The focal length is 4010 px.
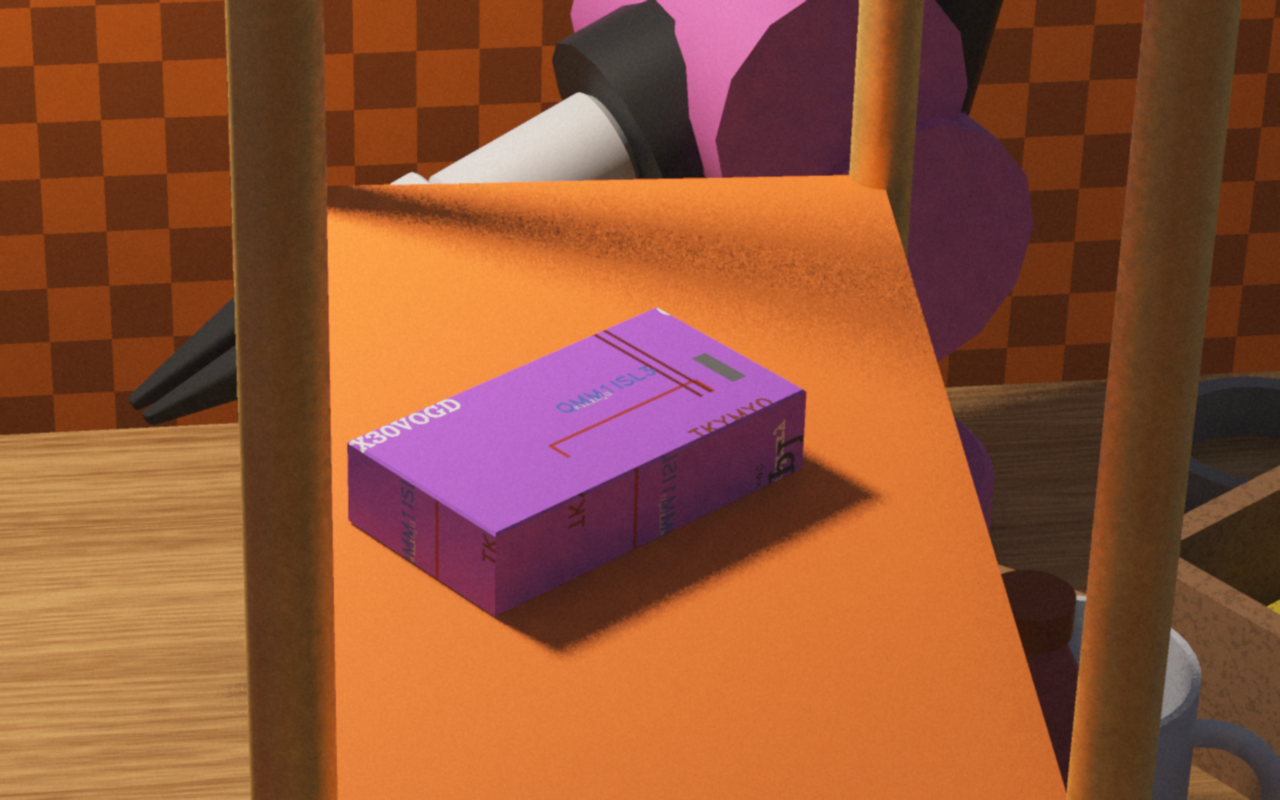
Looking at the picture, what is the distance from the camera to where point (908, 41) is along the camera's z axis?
1.275 metres

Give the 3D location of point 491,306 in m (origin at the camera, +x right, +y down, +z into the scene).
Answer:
(-0.046, -0.029, 1.229)

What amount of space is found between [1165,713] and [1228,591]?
0.061 metres

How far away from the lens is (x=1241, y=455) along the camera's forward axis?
5.564ft

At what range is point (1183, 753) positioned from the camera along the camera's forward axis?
4.574 feet

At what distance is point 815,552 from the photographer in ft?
3.658

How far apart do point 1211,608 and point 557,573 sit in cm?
44.2

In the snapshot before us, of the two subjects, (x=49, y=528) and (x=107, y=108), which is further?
(x=107, y=108)

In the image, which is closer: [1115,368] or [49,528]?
[1115,368]

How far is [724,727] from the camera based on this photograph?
3.421ft

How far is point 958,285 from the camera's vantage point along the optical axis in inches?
60.24

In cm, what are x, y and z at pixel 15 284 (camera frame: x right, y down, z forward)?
(-28.3, -5.2, 181.5)

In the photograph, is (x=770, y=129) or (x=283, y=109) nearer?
(x=283, y=109)

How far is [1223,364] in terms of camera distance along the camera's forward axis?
1.927 metres

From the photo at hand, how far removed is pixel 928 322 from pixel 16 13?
0.460 metres

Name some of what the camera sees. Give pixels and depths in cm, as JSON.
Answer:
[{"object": "box", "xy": [574, 459], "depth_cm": 110.2}]

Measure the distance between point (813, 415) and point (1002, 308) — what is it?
2.386ft

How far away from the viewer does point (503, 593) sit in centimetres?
108.1
